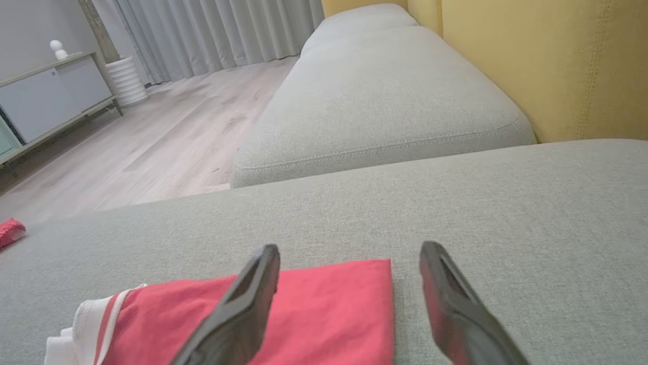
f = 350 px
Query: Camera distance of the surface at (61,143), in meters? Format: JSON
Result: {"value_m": 2.623}
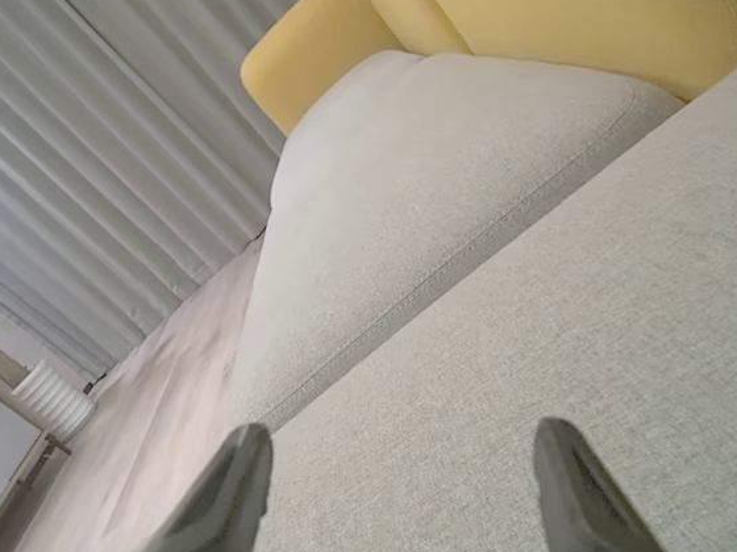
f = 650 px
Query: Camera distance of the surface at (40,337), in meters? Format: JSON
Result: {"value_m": 3.926}
